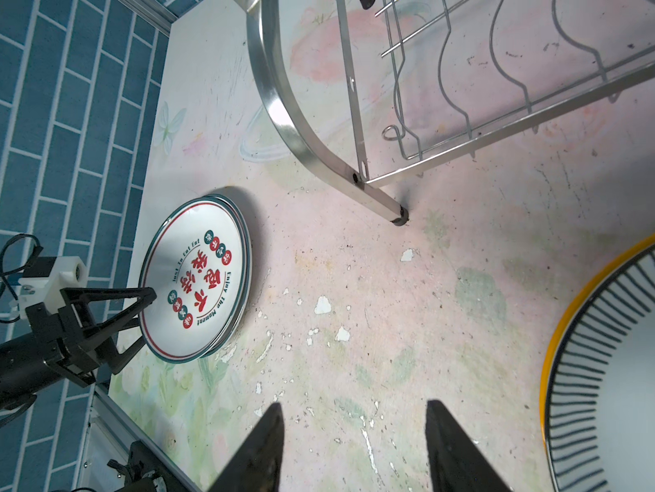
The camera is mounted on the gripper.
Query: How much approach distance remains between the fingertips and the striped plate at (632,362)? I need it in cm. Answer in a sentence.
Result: Counting only the direction the gripper points, the striped plate at (632,362) is ahead of the jaw tips by 4.1 centimetres.
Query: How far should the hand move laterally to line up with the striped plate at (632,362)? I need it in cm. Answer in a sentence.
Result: To line the gripper up with the striped plate at (632,362), it needs to move 14.4 centimetres right.
